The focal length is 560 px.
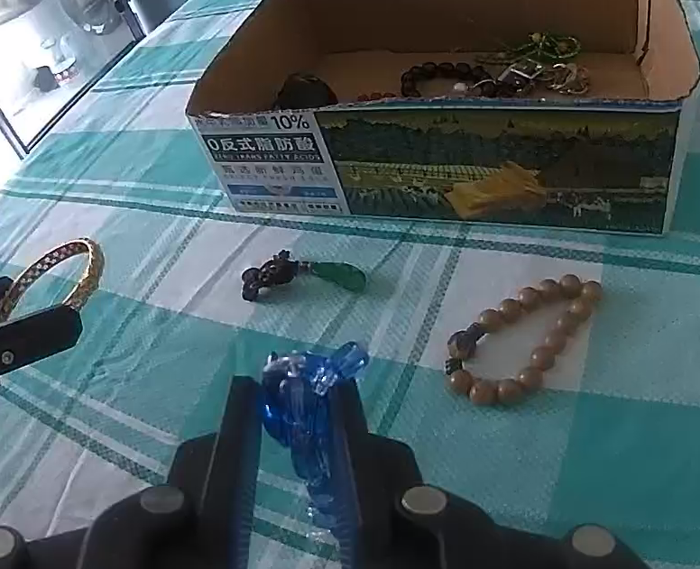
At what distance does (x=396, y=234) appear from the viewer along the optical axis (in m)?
0.311

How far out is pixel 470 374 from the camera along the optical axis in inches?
9.60

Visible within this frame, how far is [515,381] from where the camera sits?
22.9 cm

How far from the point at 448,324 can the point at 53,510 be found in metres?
0.223

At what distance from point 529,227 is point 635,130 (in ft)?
0.280

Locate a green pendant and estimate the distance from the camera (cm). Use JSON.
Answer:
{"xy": [342, 277], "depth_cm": 29.2}

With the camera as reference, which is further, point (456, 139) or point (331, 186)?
point (331, 186)

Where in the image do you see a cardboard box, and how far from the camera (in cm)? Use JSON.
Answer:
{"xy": [481, 172], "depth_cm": 27.0}

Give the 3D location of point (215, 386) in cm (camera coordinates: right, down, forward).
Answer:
(-6.8, 5.2, 27.3)

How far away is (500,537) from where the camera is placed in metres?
0.067

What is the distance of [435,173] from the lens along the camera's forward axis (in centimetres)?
28.0

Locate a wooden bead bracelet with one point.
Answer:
(517, 339)

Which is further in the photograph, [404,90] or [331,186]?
[404,90]

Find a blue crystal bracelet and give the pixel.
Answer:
[309,416]

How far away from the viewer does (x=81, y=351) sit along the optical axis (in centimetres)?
30.9

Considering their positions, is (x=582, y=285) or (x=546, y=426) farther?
(x=582, y=285)

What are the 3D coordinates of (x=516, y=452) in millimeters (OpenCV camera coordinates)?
(70, 70, 217)

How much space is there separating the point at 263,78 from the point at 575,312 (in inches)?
10.70

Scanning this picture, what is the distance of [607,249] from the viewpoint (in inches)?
10.56

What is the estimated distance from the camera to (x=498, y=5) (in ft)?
1.221

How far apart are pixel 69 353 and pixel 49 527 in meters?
0.116
